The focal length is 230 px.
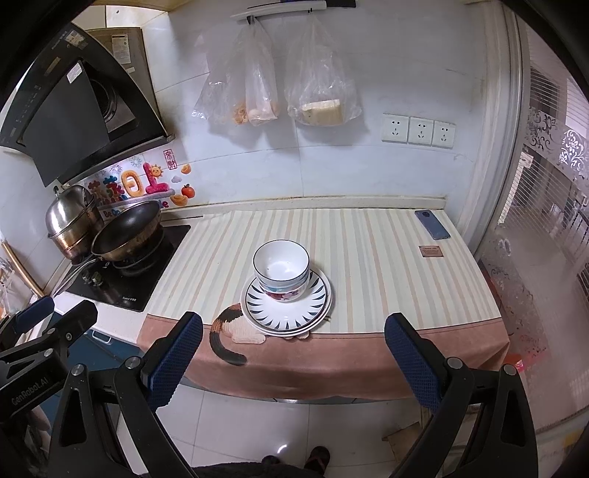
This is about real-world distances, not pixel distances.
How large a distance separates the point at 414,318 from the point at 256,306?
1.172 feet

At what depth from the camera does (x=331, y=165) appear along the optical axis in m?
0.682

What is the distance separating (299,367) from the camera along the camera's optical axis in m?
0.401

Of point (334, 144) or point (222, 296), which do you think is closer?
point (222, 296)

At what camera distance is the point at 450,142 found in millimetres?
545

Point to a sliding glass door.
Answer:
(545, 221)

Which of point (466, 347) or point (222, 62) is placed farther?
point (222, 62)

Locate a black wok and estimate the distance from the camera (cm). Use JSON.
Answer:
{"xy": [127, 228], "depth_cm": 69.8}

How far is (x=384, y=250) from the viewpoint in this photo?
604 mm

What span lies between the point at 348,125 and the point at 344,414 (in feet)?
3.967

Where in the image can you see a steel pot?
(72, 217)

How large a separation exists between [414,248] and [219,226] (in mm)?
645

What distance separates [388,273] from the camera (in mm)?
544

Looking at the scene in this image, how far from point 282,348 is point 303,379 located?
0.267 ft

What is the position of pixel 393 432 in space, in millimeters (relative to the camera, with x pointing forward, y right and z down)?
(751, 491, 891)

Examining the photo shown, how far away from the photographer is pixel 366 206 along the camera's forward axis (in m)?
0.758

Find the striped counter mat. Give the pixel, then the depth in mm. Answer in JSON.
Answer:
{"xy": [368, 250], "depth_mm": 612}

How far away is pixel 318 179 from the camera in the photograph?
0.722m

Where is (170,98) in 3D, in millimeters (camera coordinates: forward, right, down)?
(526, -389, -482)

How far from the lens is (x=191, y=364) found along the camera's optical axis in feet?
1.495

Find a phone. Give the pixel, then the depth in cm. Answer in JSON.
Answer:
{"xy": [433, 224], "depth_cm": 65.0}

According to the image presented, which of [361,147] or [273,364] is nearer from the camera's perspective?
[273,364]
